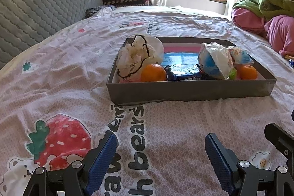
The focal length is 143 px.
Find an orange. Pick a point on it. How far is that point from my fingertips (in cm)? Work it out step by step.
Where the fingertips would meet: pixel (162, 134), depth ≈ 13.1 cm
Orange: pixel (153, 72), depth ≈ 20.3 cm
Forward = object depth - fingertip depth = 20.3 - 13.1 = 7.2 cm
Right of the fingertips ≈ -1.3 cm
Down from the fingertips ≈ -7.0 cm
Total distance = √(forward² + right² + down²) = √(7.2² + (-1.3)² + (-7.0)²) = 10.1 cm
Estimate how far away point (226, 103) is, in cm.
20.2
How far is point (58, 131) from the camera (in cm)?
14.0
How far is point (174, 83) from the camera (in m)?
0.189
